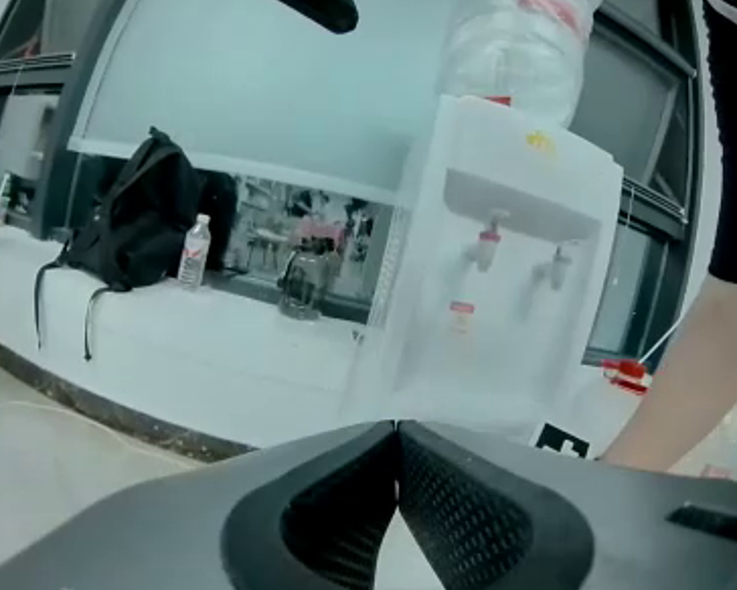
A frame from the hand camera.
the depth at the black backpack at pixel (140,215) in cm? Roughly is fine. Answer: 82 cm
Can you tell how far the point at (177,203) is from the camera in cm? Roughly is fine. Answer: 84 cm
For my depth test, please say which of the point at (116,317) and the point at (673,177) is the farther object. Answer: the point at (673,177)
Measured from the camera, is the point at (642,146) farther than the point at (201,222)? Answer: yes
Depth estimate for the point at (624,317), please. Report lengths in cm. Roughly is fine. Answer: 126 cm
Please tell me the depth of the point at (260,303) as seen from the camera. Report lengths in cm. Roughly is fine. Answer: 96 cm
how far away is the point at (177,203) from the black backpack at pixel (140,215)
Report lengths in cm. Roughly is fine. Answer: 13 cm
